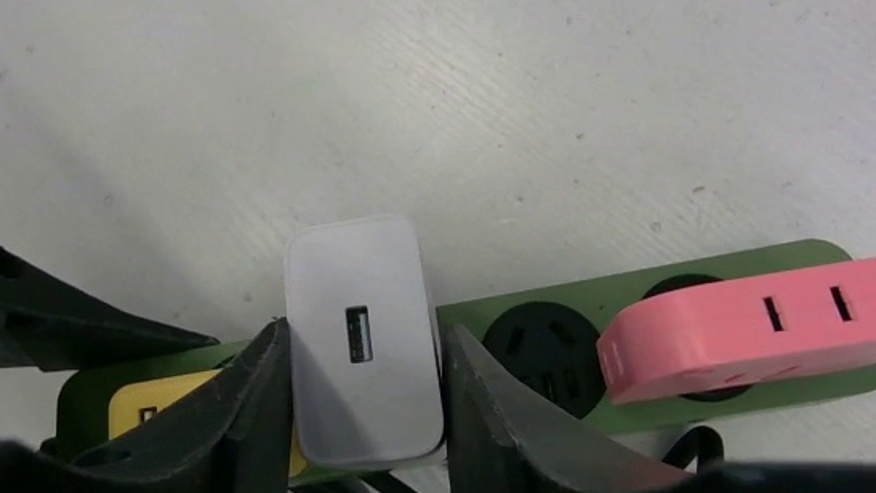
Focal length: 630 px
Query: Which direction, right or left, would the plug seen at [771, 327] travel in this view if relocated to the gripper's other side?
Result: left
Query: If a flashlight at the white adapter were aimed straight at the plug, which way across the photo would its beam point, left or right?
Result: right
